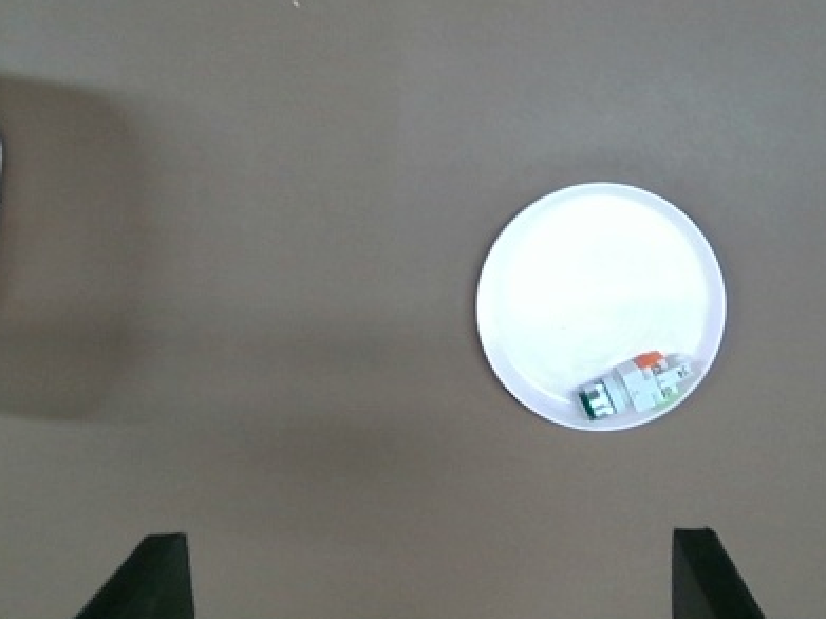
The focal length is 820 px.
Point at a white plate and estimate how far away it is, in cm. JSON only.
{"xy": [601, 275], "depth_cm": 61.9}
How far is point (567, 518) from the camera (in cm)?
63.1
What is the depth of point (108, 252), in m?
0.62
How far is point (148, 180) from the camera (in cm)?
62.2
